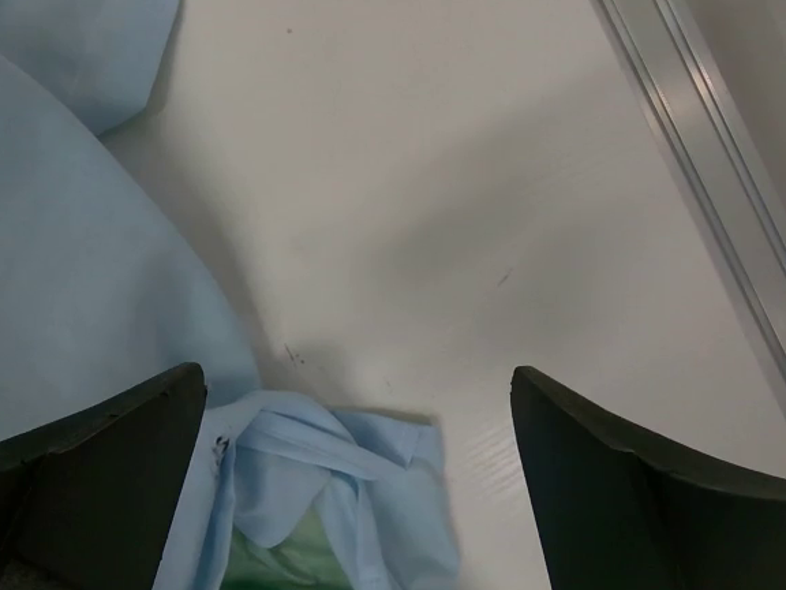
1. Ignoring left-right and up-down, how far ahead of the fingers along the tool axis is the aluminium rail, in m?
0.203
